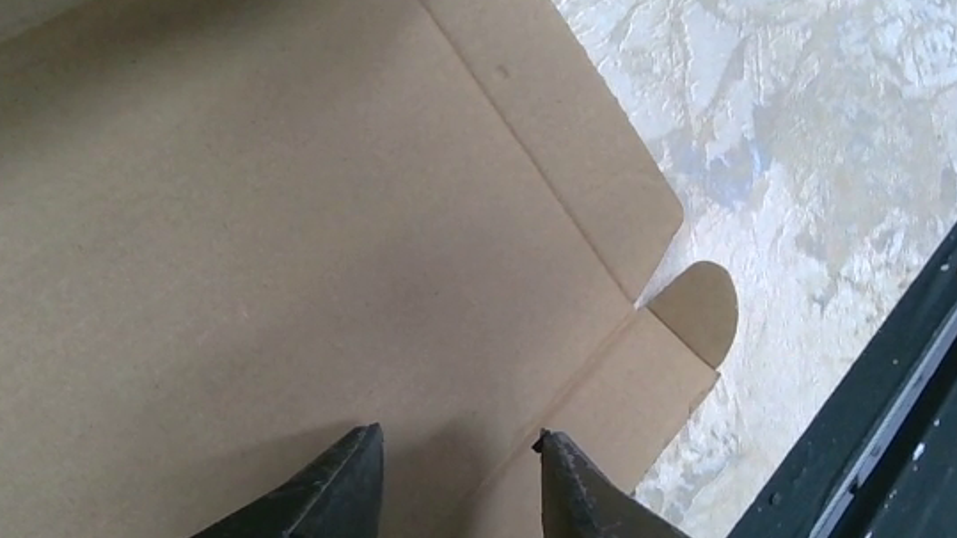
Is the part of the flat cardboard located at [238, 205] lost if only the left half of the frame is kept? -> no
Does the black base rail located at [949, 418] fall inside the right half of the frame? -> yes
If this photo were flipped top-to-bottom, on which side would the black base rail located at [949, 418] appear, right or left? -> right
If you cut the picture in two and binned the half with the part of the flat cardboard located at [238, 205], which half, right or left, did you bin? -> left
